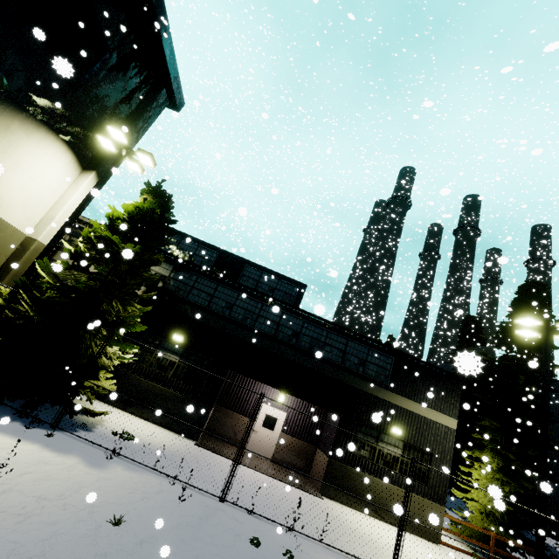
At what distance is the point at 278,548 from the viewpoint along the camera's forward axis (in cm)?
689

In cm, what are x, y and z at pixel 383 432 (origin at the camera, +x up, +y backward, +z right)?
(-769, -1402, 519)

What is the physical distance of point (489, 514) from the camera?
14781 millimetres

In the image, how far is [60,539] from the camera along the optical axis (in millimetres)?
4488

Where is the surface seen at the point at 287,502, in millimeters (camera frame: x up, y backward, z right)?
(-8134, -10188, 302)

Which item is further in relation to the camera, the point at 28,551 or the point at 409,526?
the point at 409,526

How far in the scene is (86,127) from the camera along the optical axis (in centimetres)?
1184

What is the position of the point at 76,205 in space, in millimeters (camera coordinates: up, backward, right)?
(3268, -12375, -8991)

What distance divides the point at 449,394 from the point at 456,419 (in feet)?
4.06

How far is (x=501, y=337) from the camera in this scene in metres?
23.2

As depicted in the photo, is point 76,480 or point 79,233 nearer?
point 76,480

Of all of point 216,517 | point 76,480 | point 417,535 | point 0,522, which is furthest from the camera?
point 417,535

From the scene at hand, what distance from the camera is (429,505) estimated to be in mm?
13195

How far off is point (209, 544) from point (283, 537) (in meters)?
2.65

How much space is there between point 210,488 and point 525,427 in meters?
17.6

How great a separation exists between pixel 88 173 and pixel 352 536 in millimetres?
17757

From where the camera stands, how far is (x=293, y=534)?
26.2ft

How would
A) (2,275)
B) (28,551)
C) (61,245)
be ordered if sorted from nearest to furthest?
1. (28,551)
2. (2,275)
3. (61,245)

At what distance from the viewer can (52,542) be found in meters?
4.37

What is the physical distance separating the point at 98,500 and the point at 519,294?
31111mm

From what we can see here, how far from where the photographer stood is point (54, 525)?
4715mm

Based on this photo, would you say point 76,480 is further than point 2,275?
No

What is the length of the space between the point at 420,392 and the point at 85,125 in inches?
799
